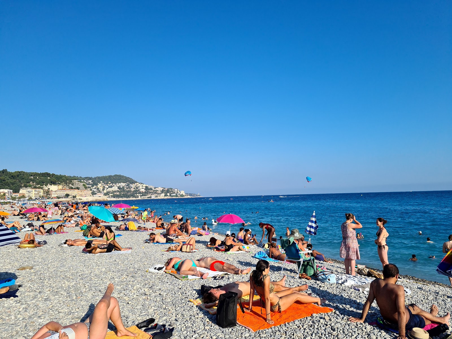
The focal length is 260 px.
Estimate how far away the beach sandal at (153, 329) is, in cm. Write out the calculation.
Edges: (145, 332), (165, 325)
Actual size ≈ 36.3 cm
Size in the image = √((165 − 145)² + (332 − 325)²) = 21 px
Depth = focal length × actual size ÷ size in the image = 260 × 36.3 ÷ 21 = 449.4 cm
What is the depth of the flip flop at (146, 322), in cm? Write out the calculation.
Edges: (137, 327), (155, 319)
Actual size ≈ 33.2 cm
Size in the image = √((155 − 137)² + (327 − 319)²) = 20 px
Depth = focal length × actual size ÷ size in the image = 260 × 33.2 ÷ 20 = 431.6 cm
